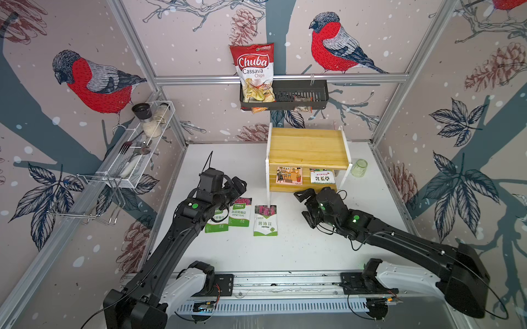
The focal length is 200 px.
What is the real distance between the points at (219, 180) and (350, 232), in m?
0.405
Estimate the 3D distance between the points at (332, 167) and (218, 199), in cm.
39.4
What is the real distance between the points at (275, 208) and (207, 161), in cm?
47.2
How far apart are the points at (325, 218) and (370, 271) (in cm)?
23.6
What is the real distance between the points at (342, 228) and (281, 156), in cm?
30.2
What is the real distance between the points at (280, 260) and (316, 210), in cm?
29.3
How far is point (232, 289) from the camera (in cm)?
73.5
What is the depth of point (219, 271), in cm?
77.9
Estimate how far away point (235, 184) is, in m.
0.701
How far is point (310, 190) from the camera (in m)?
0.720
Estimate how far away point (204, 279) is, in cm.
62.9
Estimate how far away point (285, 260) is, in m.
0.809
